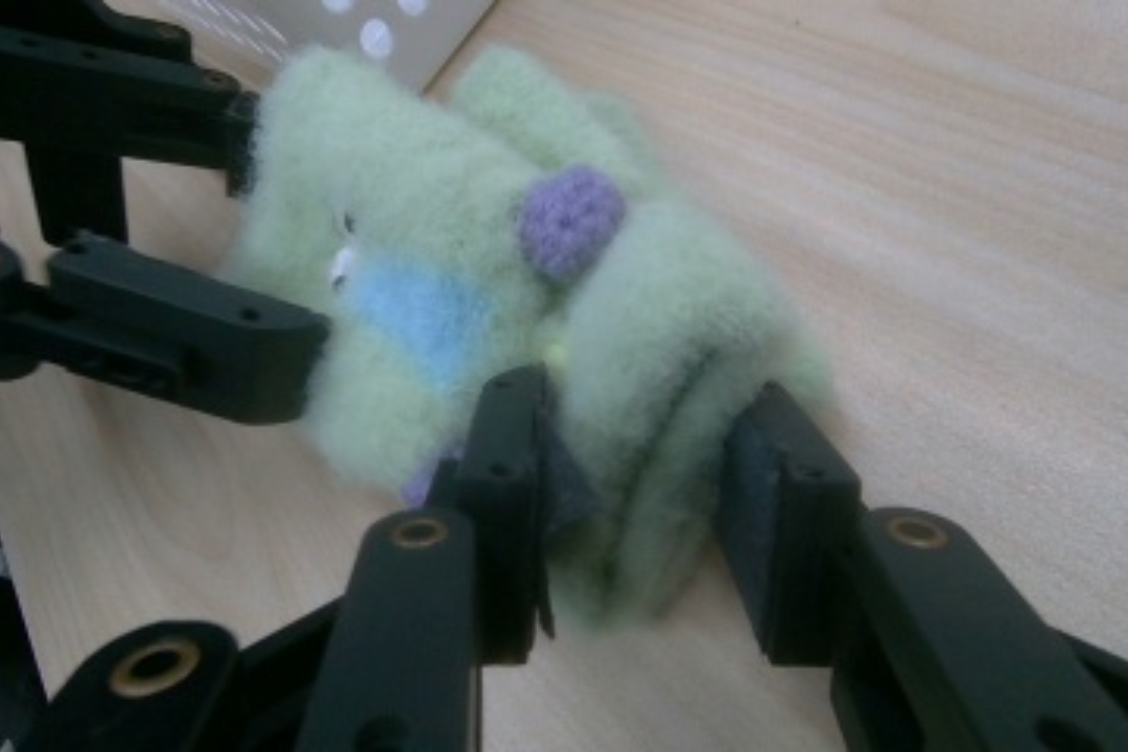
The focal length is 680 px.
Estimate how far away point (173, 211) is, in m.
0.238
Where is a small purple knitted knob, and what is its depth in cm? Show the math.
Position in the image: (574, 220)
Edge pixels: (526, 260), (606, 180)
Span in pixels = √((606 - 526)² + (260 - 180)²) = 113 px
Actual span ≈ 1.5 cm
Distance = focal length · actual span / span in pixels = 680 · 1.5 / 113 = 9.0 cm
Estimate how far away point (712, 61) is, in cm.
15.3
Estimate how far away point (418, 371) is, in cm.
9.4
